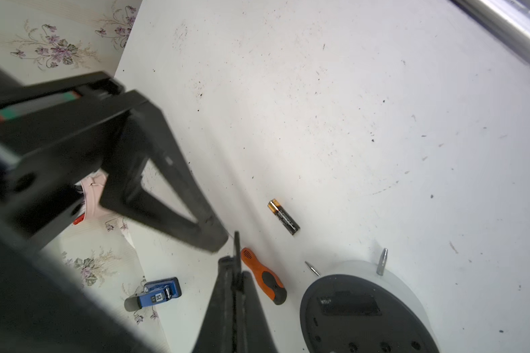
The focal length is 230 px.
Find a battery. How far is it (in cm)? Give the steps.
Location: (276, 208)
Endpoints: (270, 201), (296, 231)
Span in pixels = sqrt((296 - 270)^2 + (231 - 201)^2) = 40 px
True span ≈ 5.0 cm
Depth = focal length * true span / span in pixels = 230 * 5.0 / 40 = 28.8 cm
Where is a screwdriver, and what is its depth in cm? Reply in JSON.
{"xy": [267, 280], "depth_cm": 30.0}
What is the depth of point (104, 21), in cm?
57.6
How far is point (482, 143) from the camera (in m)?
0.19
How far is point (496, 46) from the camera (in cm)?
18.0
